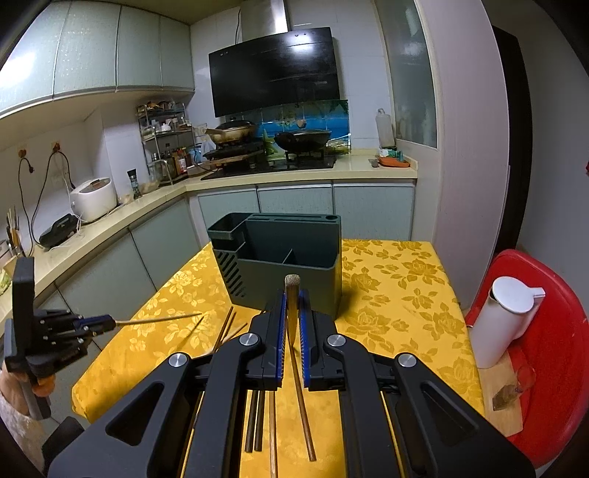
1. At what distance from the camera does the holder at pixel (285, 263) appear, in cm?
Maybe 35.0 centimeters.
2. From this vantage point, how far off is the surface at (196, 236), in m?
1.289 meters from the camera.
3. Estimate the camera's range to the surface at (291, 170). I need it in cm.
Roughly 106.4 centimeters.
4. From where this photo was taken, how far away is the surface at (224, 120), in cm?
Looks like 145.7 centimeters.
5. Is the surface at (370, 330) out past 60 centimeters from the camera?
nope
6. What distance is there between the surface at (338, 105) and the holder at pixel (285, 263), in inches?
Close to 52.3 inches.
